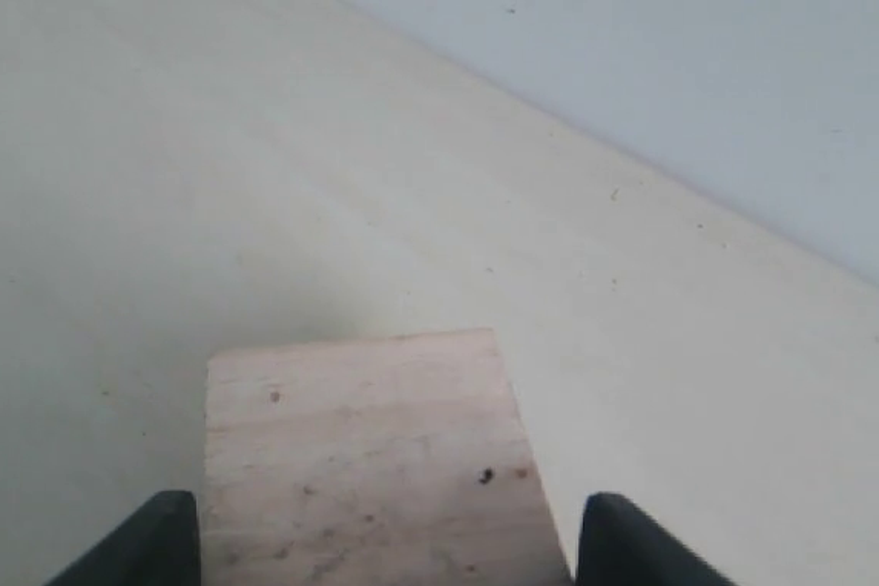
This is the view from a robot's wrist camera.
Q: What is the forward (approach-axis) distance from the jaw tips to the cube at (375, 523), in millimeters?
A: Approximately 6 millimeters.
